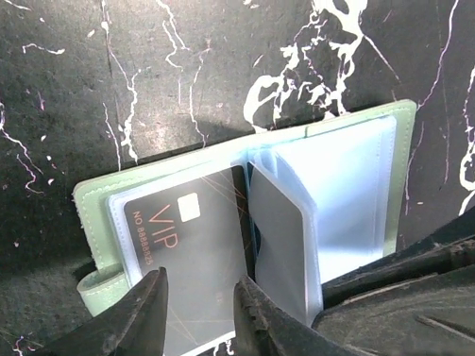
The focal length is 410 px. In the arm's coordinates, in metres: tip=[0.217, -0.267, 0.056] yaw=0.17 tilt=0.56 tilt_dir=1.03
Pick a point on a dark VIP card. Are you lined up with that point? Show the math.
Dark VIP card: pixel (187, 221)
Going straight down, the gripper lands at: (165, 233)
Gap right in the picture: about 0.011 m
Gap up in the picture: about 0.004 m
Picture right, in the arm's axes = (cos(yaw), sin(yaw)) = (cos(0.17), sin(0.17)) = (0.986, 0.169)
Picture up, in the arm's axes = (-sin(yaw), cos(yaw)) = (-0.169, 0.986)
Move = gap right * picture right + gap up * picture up = 0.011 * (0.986, 0.169) + 0.004 * (-0.169, 0.986) = (0.010, 0.006) m
Goal = tip + move = (0.217, -0.267) + (0.010, 0.006) = (0.227, -0.261) m
Distance to move = sqrt(0.010^2 + 0.006^2) = 0.012 m
Lined up (within 0.02 m)? 0.012 < 0.02, so yes
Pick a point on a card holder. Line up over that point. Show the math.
Card holder: pixel (327, 165)
Going straight down, the gripper lands at: (165, 233)
Gap right in the picture: about 0.078 m
Gap up in the picture: about 0.024 m
Picture right, in the arm's axes = (cos(yaw), sin(yaw)) = (cos(0.17), sin(0.17)) = (0.986, 0.169)
Picture up, in the arm's axes = (-sin(yaw), cos(yaw)) = (-0.169, 0.986)
Move = gap right * picture right + gap up * picture up = 0.078 * (0.986, 0.169) + 0.024 * (-0.169, 0.986) = (0.073, 0.037) m
Goal = tip + move = (0.217, -0.267) + (0.073, 0.037) = (0.290, -0.230) m
Distance to move = sqrt(0.073^2 + 0.037^2) = 0.082 m
Lined up to begin with (within 0.02 m)? 0.082 >= 0.02, so no
